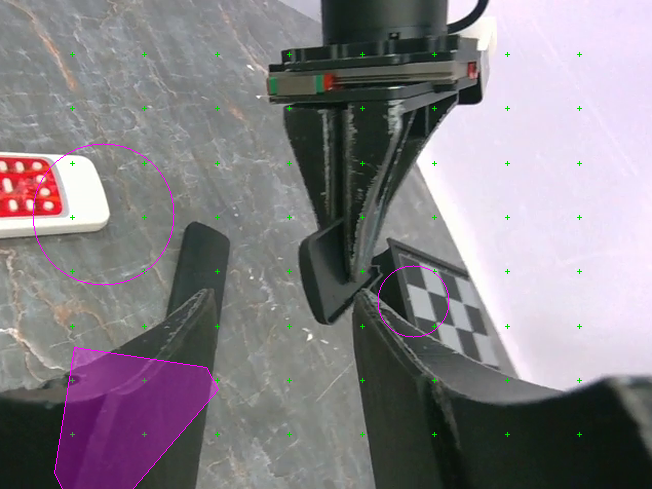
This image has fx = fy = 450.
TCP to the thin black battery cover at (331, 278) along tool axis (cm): 3
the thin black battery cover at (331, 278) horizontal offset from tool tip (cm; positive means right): +2
